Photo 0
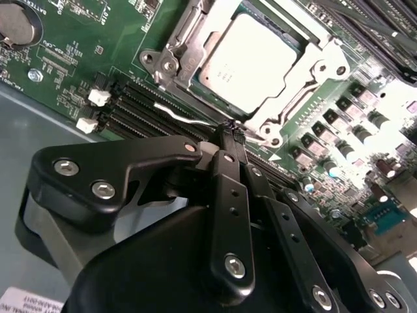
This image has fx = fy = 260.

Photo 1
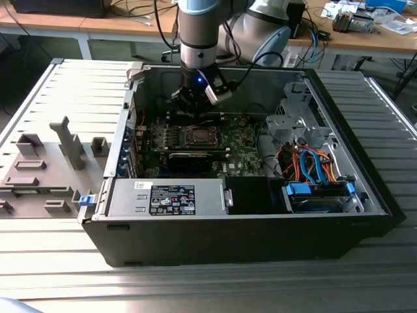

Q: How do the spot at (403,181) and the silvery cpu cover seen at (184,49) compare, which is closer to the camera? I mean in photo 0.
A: the silvery cpu cover seen at (184,49)
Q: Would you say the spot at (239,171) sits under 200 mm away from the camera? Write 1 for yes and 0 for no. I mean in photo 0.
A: 1
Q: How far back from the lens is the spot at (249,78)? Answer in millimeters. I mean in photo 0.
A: 142 mm
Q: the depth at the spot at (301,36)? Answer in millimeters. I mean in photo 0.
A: 134 mm
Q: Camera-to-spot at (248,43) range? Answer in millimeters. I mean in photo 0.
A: 133 mm
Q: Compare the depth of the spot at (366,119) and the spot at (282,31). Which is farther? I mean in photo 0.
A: the spot at (366,119)
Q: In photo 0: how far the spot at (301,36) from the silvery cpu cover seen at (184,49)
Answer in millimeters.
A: 62 mm
